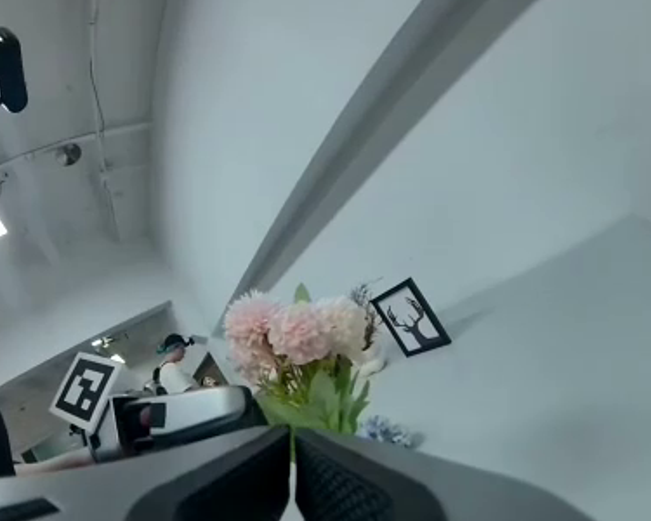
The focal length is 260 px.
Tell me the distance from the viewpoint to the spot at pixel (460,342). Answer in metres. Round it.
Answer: 0.58 m
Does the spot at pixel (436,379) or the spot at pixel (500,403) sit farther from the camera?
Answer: The spot at pixel (436,379)
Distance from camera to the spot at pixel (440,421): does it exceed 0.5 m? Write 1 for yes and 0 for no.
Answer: 0
